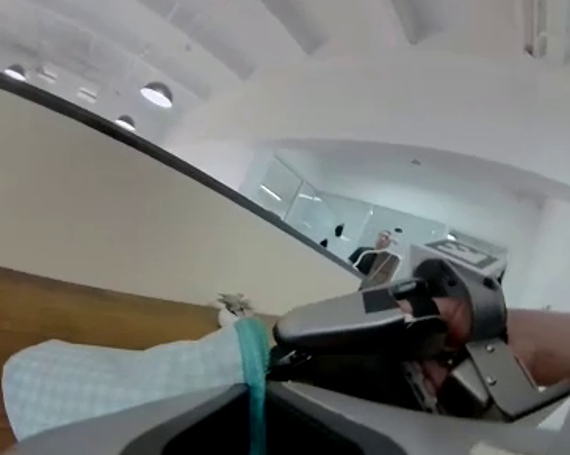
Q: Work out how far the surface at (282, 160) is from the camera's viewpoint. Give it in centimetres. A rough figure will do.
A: 412 cm
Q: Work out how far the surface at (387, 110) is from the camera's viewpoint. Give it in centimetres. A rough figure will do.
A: 223 cm
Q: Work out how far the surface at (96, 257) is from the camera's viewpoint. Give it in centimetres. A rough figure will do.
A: 33 cm
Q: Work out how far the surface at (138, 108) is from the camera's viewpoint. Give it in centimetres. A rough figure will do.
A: 439 cm
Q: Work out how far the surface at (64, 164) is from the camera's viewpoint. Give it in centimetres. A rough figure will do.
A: 27 cm
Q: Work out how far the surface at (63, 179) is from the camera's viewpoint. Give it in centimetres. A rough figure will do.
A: 27 cm
